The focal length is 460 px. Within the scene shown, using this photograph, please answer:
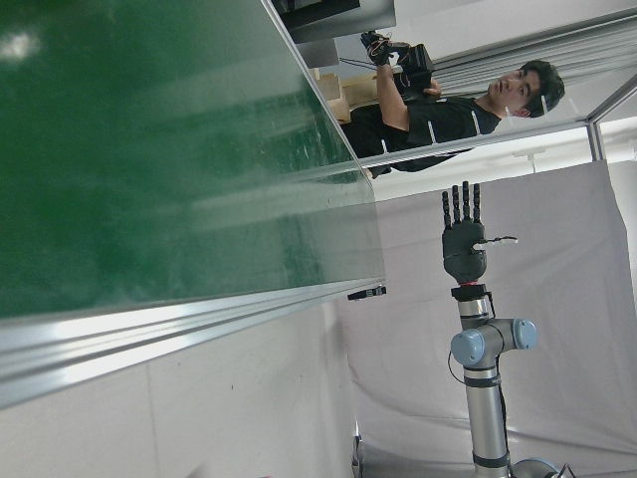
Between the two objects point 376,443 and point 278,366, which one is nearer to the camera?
point 278,366

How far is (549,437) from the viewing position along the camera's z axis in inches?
57.62

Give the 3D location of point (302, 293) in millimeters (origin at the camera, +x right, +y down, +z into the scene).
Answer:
(-16, 49, 415)

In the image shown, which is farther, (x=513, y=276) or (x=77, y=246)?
(x=513, y=276)

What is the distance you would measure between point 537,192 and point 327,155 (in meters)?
1.12

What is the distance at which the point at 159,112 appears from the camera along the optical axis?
204 millimetres

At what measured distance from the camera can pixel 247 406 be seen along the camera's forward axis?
2.449ft

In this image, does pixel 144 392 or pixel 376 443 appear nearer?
pixel 144 392

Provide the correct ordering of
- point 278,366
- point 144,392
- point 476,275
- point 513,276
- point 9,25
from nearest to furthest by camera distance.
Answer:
point 9,25 → point 144,392 → point 278,366 → point 476,275 → point 513,276

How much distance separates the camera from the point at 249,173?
31.2 cm

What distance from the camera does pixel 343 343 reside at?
1607mm

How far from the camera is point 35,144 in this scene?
13.4cm

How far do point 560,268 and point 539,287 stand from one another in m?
0.09

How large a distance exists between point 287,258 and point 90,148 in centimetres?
23.5

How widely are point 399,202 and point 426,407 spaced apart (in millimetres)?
703

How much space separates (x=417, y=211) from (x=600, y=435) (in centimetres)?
90.9

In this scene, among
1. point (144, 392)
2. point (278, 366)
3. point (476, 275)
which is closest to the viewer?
point (144, 392)

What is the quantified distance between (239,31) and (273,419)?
0.71 meters

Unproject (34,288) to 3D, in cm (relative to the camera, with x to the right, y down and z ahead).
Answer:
(-8.1, 1.4, 13.0)

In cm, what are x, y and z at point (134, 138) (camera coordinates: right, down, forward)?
(-7.3, -4.0, 18.2)

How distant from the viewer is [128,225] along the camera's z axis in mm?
171

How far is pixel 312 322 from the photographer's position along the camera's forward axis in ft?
4.00

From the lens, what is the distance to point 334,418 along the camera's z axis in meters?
1.31
